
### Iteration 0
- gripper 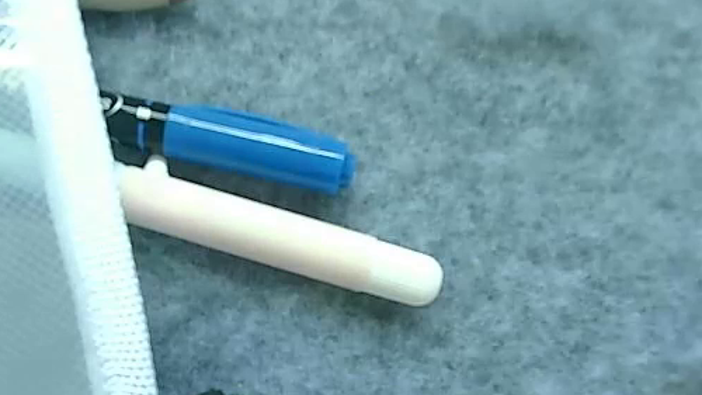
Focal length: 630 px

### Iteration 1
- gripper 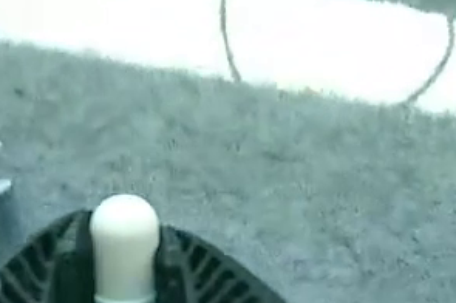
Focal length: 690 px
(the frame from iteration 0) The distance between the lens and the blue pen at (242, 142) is 5.2 inches.
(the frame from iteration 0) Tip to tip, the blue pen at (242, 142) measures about 2.1 inches.
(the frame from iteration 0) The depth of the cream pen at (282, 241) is 5.2 inches.
